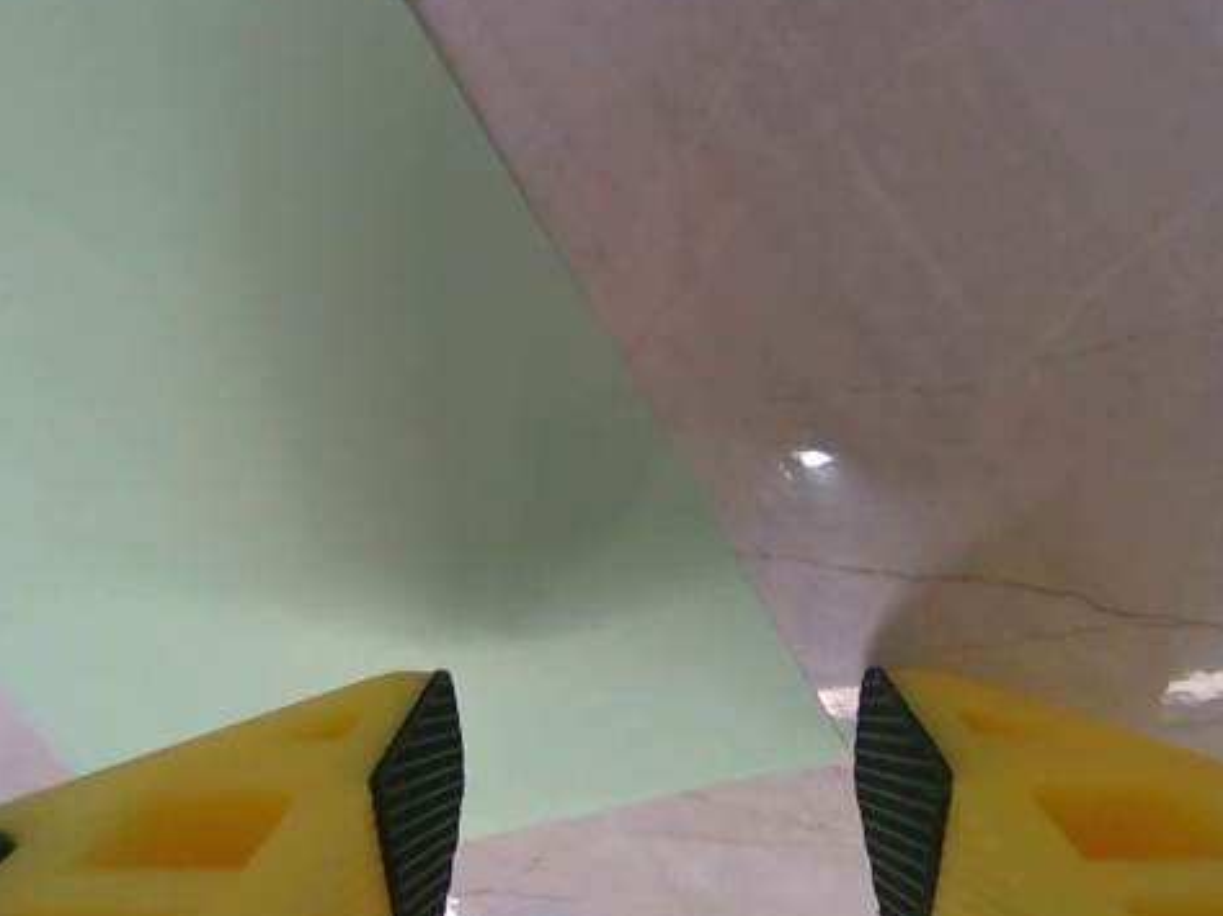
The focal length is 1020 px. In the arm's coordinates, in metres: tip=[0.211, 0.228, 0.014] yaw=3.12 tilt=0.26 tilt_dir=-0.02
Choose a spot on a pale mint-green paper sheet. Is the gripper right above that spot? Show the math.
Pale mint-green paper sheet: at (230, 406)
Going straight down, the gripper lands at: (673, 670)
Offset right in the image ≈ -0.044 m
Offset up in the image ≈ 0.024 m
Image right, in the arm's axes = (cos(yaw), sin(yaw)) = (cos(3.12), sin(3.12)) = (-1.000, 0.022)
Image up, in the arm's axes = (-sin(yaw), cos(yaw)) = (-0.022, -1.000)
Move = offset right × image right + offset up × image up = -0.044 × (-1.000, 0.022) + 0.024 × (-0.022, -1.000) = (0.043, -0.025) m
New position = tip + move = (0.211, 0.228) + (0.043, -0.025) = (0.254, 0.203) m
Distance to move = √(0.043² + (-0.025)²) = 0.050 m
Lined up (within 0.02 m)? 0.050 ≥ 0.02, so no
